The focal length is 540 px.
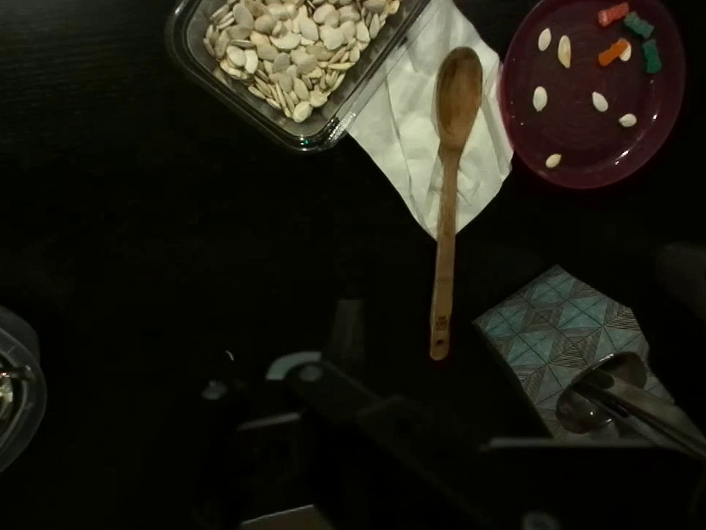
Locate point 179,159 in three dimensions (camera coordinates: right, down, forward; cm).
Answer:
(-14.9, -9.1, 48.2)

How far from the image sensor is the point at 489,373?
1.880 ft

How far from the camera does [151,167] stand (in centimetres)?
48.2

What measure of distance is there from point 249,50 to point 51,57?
156 millimetres

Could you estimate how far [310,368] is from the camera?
11.8 cm

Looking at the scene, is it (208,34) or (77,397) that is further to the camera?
(77,397)

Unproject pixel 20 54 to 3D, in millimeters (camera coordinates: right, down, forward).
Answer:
(-259, -165, 449)

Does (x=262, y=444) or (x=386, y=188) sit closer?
(x=262, y=444)

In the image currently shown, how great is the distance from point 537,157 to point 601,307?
16.0 centimetres

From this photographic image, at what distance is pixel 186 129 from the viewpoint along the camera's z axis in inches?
18.75

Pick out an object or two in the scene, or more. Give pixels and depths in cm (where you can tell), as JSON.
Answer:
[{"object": "wooden spoon", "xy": [460, 96], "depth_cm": 48.9}, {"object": "white napkin", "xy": [398, 148], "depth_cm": 49.5}, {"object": "clear rectangular container", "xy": [307, 140]}]

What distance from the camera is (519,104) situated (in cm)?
50.6

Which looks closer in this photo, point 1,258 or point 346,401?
point 346,401

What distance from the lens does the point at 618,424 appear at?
450 mm

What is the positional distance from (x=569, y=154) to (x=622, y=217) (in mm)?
91

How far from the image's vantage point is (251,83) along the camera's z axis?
0.457 metres

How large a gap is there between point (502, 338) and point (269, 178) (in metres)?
0.266

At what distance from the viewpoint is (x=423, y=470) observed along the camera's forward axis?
0.081m
